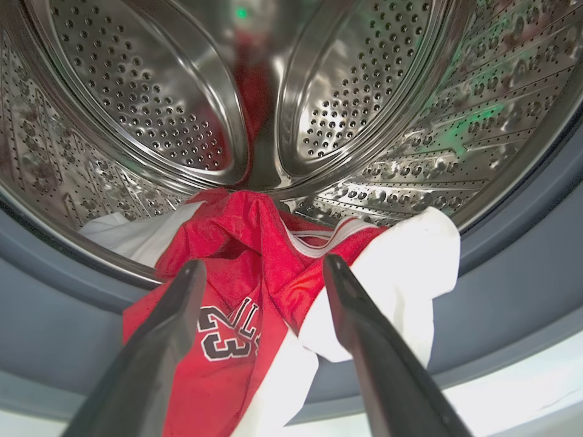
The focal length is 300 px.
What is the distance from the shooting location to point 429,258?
174mm

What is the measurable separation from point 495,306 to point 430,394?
13.0 centimetres

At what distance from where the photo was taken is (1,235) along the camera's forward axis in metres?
0.123

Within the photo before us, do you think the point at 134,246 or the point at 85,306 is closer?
the point at 85,306

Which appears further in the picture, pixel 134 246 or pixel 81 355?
pixel 134 246

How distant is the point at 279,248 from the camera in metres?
0.209

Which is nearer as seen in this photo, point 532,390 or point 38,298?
point 38,298

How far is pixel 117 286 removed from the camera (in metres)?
0.175

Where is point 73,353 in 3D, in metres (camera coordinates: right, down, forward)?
(-0.099, 0.062, 0.127)

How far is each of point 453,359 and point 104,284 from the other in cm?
19.9

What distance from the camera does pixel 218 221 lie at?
0.766 feet

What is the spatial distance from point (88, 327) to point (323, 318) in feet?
0.401

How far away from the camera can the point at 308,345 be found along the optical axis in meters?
0.168

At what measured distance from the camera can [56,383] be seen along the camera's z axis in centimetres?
11.4

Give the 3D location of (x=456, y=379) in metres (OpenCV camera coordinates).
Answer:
(0.085, 0.084, 0.160)

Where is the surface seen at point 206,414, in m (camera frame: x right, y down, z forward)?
(-0.041, 0.095, 0.141)

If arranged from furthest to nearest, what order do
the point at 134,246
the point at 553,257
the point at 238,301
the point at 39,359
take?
the point at 134,246, the point at 238,301, the point at 553,257, the point at 39,359

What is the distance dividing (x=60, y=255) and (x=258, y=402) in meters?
0.133

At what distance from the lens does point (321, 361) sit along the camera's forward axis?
173mm

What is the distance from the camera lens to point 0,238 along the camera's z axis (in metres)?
0.123

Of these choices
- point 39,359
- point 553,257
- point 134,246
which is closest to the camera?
point 39,359

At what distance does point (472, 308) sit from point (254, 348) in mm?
121

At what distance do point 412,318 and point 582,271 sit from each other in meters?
0.077
